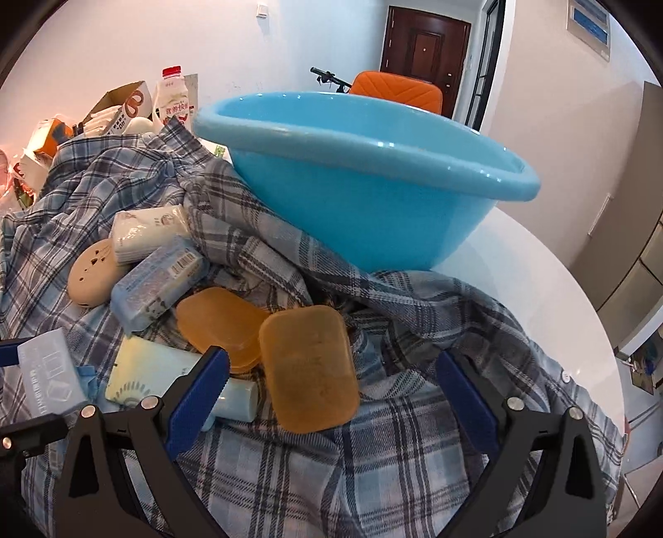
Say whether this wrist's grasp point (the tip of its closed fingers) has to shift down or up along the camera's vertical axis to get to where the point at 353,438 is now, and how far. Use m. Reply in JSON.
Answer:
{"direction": "down", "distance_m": 0.053}

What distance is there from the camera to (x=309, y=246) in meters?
0.131

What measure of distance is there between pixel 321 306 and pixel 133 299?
136mm

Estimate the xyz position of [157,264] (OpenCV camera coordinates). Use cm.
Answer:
(-13.0, -0.9, 15.9)

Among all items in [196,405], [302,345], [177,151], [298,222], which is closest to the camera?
[196,405]

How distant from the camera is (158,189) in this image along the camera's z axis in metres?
0.282

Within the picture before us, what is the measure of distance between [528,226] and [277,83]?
1789 millimetres

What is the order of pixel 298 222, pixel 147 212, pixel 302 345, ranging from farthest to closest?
pixel 147 212 → pixel 298 222 → pixel 302 345

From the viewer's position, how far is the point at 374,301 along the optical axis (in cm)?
12.6

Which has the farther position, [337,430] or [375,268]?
[375,268]

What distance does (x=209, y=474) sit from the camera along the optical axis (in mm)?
96

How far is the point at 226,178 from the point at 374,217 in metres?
0.100

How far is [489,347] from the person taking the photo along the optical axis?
0.140m

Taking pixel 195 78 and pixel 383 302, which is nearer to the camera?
pixel 383 302

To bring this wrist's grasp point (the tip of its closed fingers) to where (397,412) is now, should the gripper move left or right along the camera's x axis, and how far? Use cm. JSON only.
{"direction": "right", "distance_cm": 3.8}

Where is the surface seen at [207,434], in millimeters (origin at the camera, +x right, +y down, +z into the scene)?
(-70, 90, 112)

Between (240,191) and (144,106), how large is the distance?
55.0 centimetres

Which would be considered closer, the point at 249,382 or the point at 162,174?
the point at 249,382

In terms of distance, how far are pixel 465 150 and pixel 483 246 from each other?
11.8 centimetres

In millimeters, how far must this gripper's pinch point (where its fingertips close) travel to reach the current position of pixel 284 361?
30

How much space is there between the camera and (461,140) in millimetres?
244

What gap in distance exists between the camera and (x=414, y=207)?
4.76 inches

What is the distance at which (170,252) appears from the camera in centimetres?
16.8

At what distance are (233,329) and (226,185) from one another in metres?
0.093

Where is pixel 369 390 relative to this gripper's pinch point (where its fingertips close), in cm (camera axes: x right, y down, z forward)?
(2.1, 2.7, 0.1)

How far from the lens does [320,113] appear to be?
29.1 centimetres

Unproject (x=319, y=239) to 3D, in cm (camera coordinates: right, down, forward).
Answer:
(-0.7, -2.2, 15.1)
